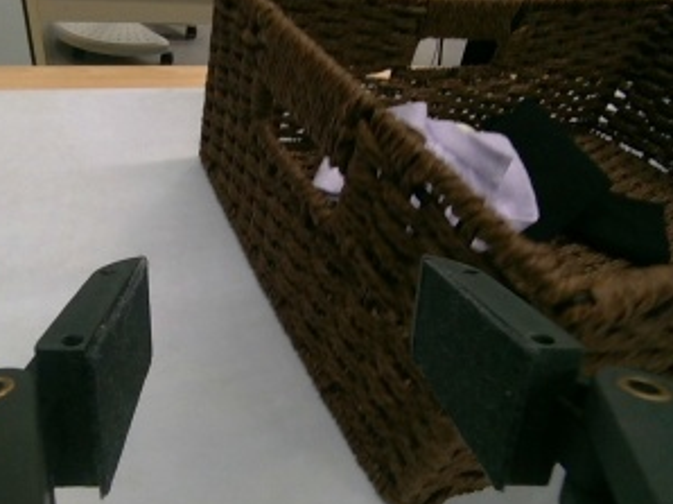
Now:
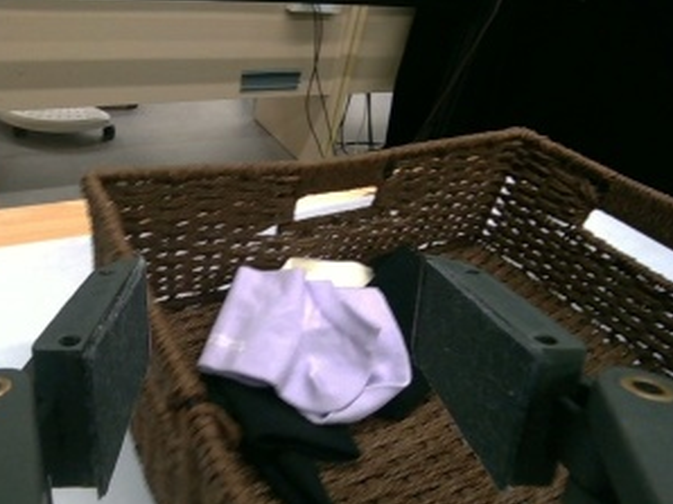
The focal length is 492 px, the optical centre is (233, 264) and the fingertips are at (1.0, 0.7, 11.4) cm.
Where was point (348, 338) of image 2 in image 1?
[472, 171]
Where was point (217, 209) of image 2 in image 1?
[337, 35]
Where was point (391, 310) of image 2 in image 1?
[517, 154]
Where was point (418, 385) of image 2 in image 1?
[544, 222]
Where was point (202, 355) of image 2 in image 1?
[315, 177]
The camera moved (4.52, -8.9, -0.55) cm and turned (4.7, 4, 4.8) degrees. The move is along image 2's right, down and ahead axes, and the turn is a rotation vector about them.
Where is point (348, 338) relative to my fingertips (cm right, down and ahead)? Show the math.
Same point in image 1: (472, 171)
Lens distortion: small
With the camera's turn undone = (472, 171) rotated by (-4.7, -4, -4.8) degrees = (422, 197)
Shift in y = 197 - 338 = -141 px
Pixels from centre = 197 - 264 = -67 px
Depth = (focal length · move down - pixels from centre · move ahead) / shift = (492 · (-8.9) - (-67) · (-0.55)) / (-141) = (-4378.8 - 36.85) / (-141) = -4415.65 / (-141) = 31.3 cm
Right of the camera = (x - centre x) · depth / focal length = (348 - 233) · 31.3 / 492 = 7.3 cm
Down from the camera = (y - centre y) · depth / focal length = (338 - 264) · 31.3 / 492 = 4.7 cm
Offset = (right, down, depth) - fingertips = (7.3, 4.7, 31.3) - (1.0, 0.7, 11.4) = (6.3, 4.0, 19.9) cm
Between the fingers? no
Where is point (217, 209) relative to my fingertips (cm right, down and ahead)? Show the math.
Same point in image 1: (337, 35)
Lens distortion: small
With the camera's turn undone = (337, 35) rotated by (-4.7, -4, -4.8) degrees = (282, 78)
Shift in y = 78 - 209 = -131 px
Pixels from centre = 78 - 264 = -186 px
Depth = (focal length · move down - pixels from centre · move ahead) / shift = (492 · (-8.9) - (-186) · (-0.55)) / (-131) = (-4378.8 - 102.3) / (-131) = -4481.1 / (-131) = 34.2 cm
Right of the camera = (x - centre x) · depth / focal length = (217 - 233) · 34.2 / 492 = -1.1 cm
Down from the camera = (y - centre y) · depth / focal length = (209 - 264) · 34.2 / 492 = -3.8 cm
Offset = (right, down, depth) - fingertips = (-1.1, -3.8, 34.2) - (1.0, 0.7, 11.4) = (-2.1, -4.5, 22.8) cm
Between the fingers? no
